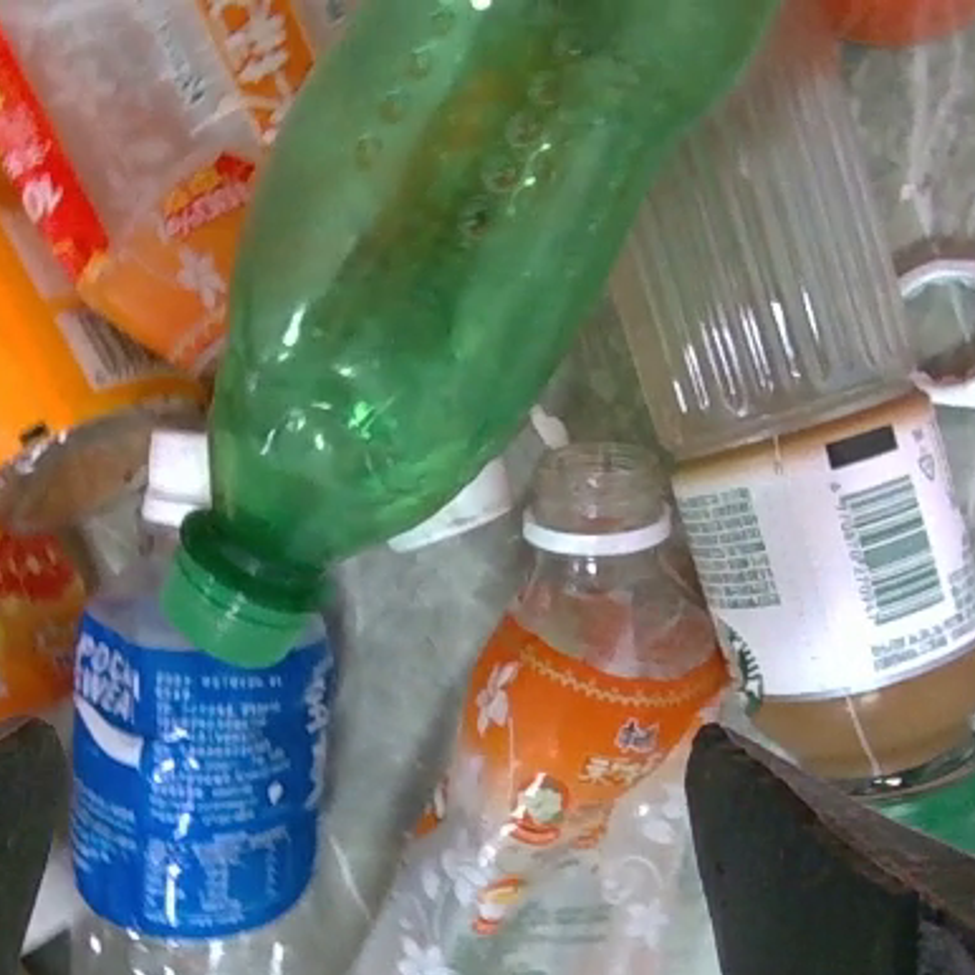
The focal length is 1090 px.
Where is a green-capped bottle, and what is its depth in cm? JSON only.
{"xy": [486, 125], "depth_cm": 16.0}
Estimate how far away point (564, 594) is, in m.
0.226
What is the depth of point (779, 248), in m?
0.204
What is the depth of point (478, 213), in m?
0.165
